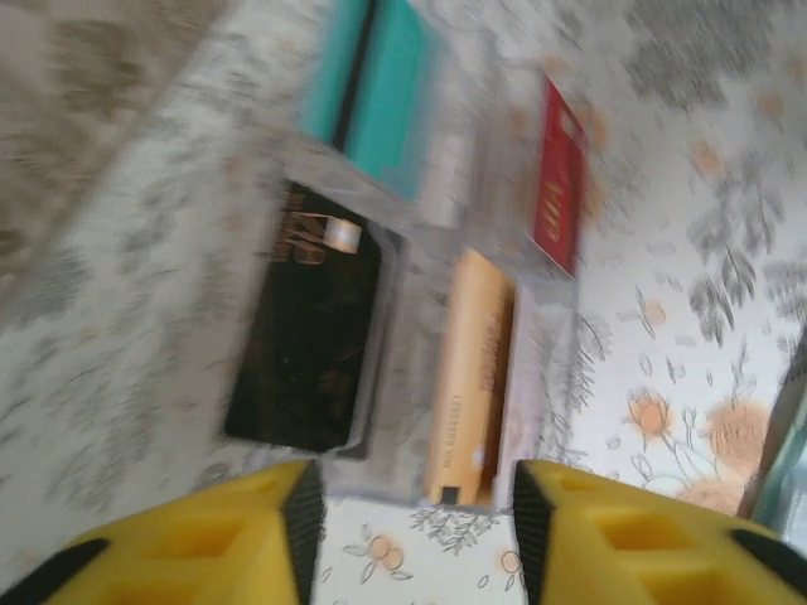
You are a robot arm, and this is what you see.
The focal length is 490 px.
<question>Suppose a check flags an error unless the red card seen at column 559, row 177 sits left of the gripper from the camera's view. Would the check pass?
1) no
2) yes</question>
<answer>1</answer>
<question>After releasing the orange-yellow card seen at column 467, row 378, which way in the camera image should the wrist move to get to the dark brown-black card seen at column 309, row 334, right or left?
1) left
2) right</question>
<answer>1</answer>
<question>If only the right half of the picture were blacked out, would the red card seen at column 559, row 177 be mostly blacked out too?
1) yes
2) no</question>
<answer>1</answer>
